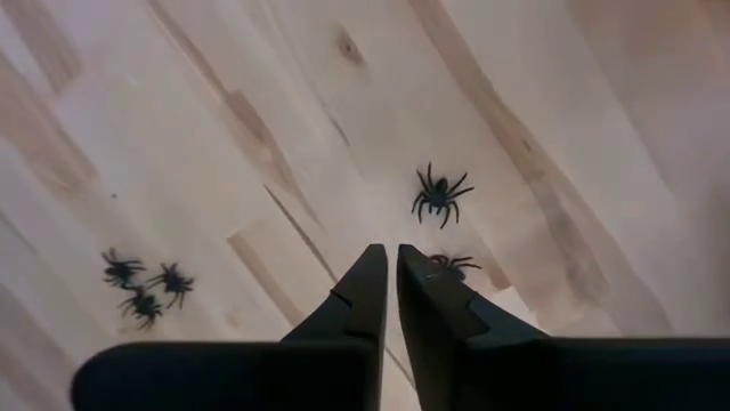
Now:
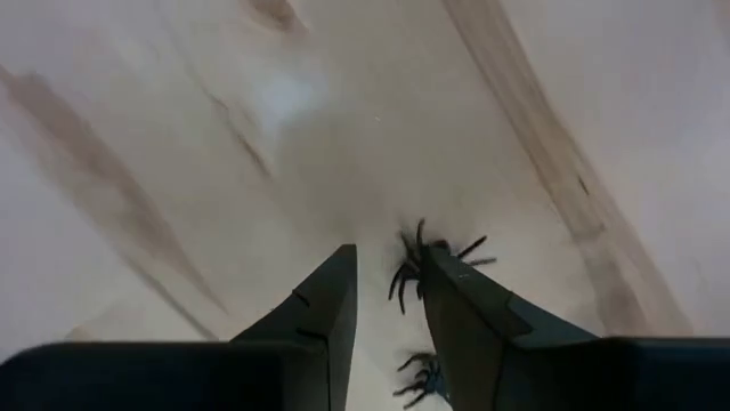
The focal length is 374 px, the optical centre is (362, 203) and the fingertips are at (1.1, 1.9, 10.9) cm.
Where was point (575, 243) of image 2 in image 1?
[526, 182]
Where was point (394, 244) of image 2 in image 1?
[414, 178]
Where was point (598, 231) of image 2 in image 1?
[540, 175]
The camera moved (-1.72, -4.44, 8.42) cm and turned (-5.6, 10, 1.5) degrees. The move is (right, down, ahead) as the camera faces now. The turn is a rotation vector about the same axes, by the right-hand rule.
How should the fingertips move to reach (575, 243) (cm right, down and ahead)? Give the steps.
In image 1: (526, 182)
Lens distortion: small
With the camera's turn undone = (526, 182) rotated by (5.6, -10, -1.5) degrees = (453, 144)
Shift in x = 453 - 575 = -122 px
Pixels from centre = 453 - 362 = 91 px
Depth = (focal length * move right - pixels from centre * move ahead) / shift = (374 * (-1.72) - 91 * 8.42) / (-122) = (-643.28 - 766.22) / (-122) = -1409.5 / (-122) = 11.6 cm
Right of the camera = (x - centre x) * depth / focal length = (575 - 362) * 11.6 / 374 = 6.6 cm
Down from the camera = (y - centre y) * depth / focal length = (243 - 203) * 11.6 / 374 = 1.2 cm
From the fingertips = (right, down, depth) - fingertips = (6.6, 1.2, 11.6) - (1.1, 1.9, 10.9) = (5.5, -0.7, 0.7) cm
Would the fingertips close on that exact spot? no
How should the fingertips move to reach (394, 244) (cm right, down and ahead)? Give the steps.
In image 1: (414, 178)
Lens distortion: small
With the camera's turn undone = (414, 178) rotated by (5.6, -10, -1.5) degrees = (347, 141)
Shift in y = 141 - 244 = -103 px
Pixels from centre = 141 - 203 = -62 px
Depth = (focal length * move down - pixels from centre * move ahead) / shift = (374 * (-4.44) - (-62) * 8.42) / (-103) = (-1660.56 - (-522.04)) / (-103) = -1138.52 / (-103) = 11.1 cm
Right of the camera = (x - centre x) * depth / focal length = (394 - 362) * 11.1 / 374 = 0.9 cm
Down from the camera = (y - centre y) * depth / focal length = (244 - 203) * 11.1 / 374 = 1.2 cm
From the fingertips = (right, down, depth) - fingertips = (0.9, 1.2, 11.1) - (1.1, 1.9, 10.9) = (-0.2, -0.7, 0.2) cm
Would the fingertips close on that exact spot? yes
